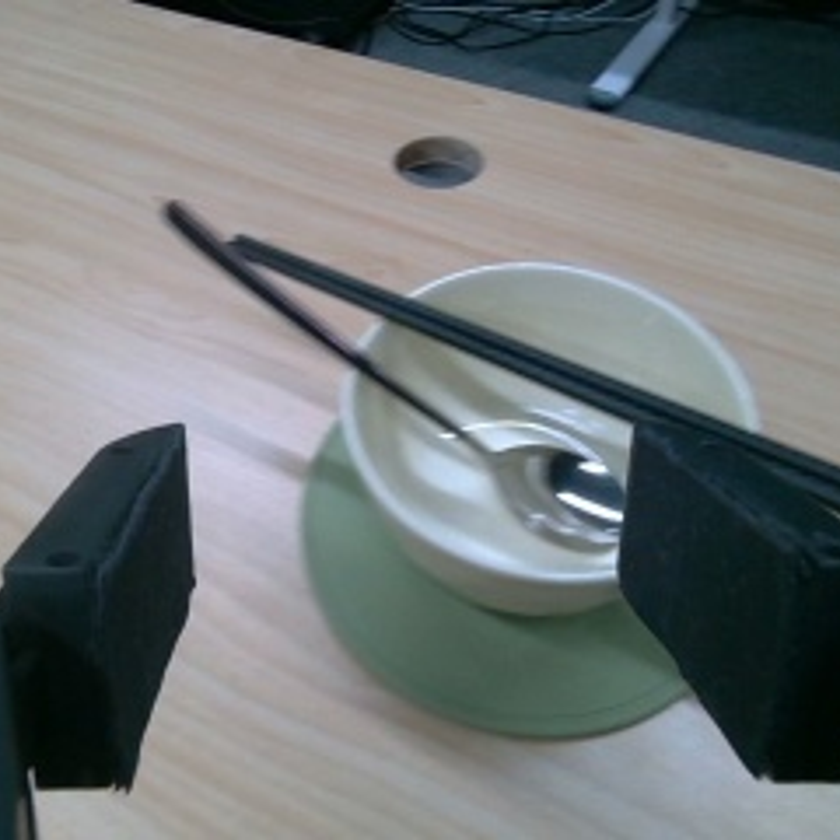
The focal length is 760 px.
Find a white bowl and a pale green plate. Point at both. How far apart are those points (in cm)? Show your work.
White bowl: at (572, 309), depth ≈ 26.9 cm
Pale green plate: at (540, 677), depth ≈ 24.5 cm
Offset across the image ≈ 12.3 cm
Depth offset = 26.9 - 24.5 = 2.4 cm
Straight-line distance = sqrt(offset across the image^2 + depth offset^2) = sqrt(12.3^2 + 2.4^2) = 12.5 cm
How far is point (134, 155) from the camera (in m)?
0.443
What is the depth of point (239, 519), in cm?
29.1
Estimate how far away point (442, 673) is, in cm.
24.8
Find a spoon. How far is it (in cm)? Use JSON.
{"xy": [561, 491], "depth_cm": 25.5}
